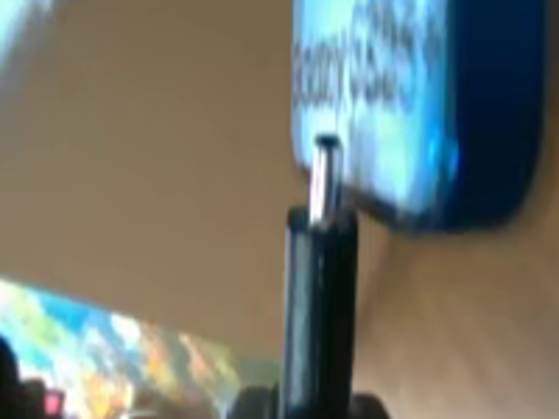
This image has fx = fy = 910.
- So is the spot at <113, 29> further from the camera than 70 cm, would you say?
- yes
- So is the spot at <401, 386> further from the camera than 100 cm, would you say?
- no
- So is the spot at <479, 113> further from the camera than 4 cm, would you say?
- yes
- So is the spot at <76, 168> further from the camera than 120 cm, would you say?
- no
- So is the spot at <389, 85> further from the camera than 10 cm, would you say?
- no
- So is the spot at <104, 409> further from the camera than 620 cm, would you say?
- no
